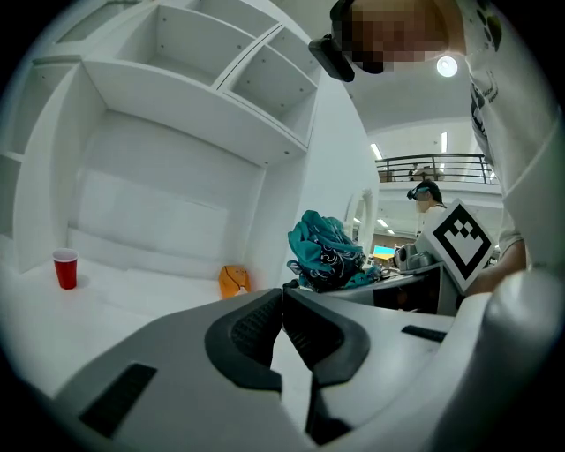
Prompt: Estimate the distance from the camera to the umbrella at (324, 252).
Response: 150 mm

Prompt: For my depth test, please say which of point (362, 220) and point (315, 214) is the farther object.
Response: point (362, 220)

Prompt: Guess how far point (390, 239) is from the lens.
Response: 5351 mm

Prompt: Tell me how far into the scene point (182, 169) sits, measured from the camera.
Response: 413 mm

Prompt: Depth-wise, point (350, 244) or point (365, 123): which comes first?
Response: point (350, 244)

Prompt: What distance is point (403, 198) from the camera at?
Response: 3182 mm

